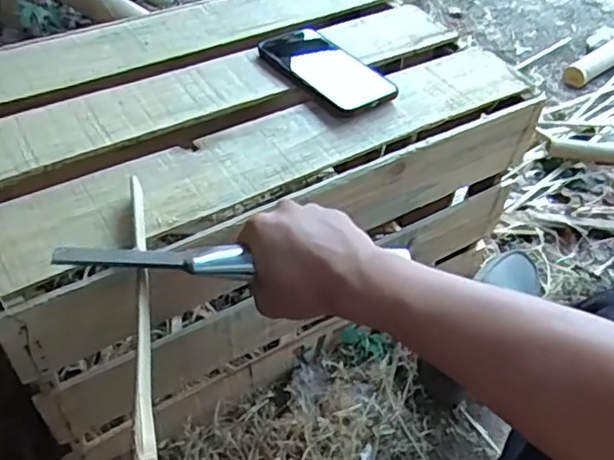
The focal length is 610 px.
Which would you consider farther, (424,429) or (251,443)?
(424,429)

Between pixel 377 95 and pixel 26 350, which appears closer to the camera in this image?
pixel 26 350

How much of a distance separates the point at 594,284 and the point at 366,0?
56.2 cm

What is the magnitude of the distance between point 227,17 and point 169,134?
0.23 meters

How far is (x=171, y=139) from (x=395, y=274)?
29.0 cm

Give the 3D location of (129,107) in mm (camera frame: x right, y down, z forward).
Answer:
(-177, -123, 608)

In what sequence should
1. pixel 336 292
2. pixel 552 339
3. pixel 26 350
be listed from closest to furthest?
pixel 552 339 → pixel 336 292 → pixel 26 350

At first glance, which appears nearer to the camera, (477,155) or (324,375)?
(477,155)

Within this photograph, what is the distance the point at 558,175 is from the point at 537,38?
0.59 m

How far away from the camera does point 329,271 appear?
42.0 cm

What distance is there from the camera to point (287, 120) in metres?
0.61

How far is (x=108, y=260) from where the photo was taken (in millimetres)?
438

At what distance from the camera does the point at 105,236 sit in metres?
0.49

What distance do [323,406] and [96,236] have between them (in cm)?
36.4

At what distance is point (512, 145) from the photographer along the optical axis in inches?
27.53

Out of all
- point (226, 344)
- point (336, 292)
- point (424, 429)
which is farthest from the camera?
point (424, 429)

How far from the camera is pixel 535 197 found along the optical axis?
42.22 inches

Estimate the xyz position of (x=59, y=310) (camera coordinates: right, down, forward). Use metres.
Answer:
(-0.194, 0.063, 0.476)

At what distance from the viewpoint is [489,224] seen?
0.79m

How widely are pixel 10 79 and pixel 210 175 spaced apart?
262mm

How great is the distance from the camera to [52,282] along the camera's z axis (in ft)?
1.53

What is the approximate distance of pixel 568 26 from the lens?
1.62 metres

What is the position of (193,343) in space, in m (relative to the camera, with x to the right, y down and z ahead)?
(-0.113, 0.112, 0.602)
